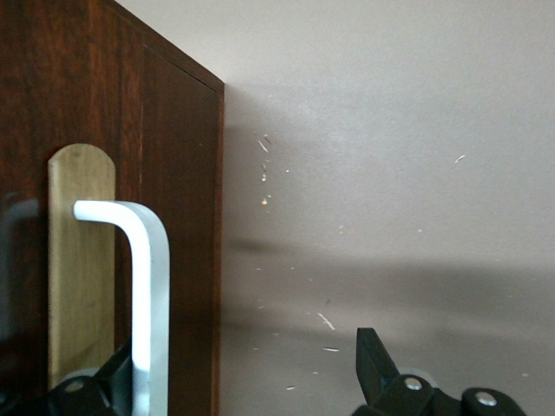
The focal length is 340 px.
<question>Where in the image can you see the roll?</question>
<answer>roll not found</answer>
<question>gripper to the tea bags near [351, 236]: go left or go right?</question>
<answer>not found</answer>
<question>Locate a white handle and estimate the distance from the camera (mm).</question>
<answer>[143, 295], 118 mm</answer>
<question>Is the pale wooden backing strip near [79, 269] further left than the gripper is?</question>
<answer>yep</answer>
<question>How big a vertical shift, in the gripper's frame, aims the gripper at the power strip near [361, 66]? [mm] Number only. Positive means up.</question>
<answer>power strip not visible</answer>
